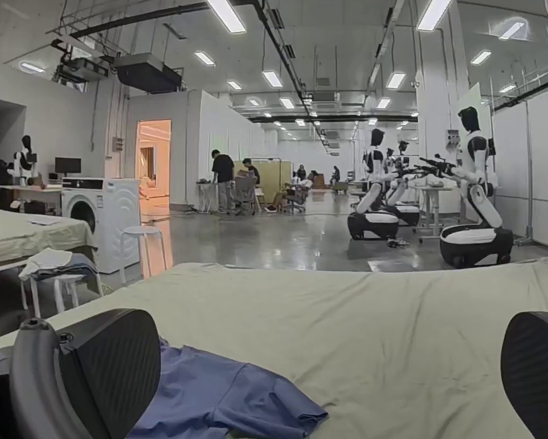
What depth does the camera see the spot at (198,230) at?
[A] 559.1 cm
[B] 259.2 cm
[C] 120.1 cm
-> [A] 559.1 cm
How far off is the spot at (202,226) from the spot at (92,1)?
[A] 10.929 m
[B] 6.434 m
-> [B] 6.434 m
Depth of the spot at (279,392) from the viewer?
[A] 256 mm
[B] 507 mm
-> [B] 507 mm
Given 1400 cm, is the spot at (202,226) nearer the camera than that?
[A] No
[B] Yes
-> [B] Yes
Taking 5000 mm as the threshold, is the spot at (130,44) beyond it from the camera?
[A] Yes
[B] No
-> [A] Yes
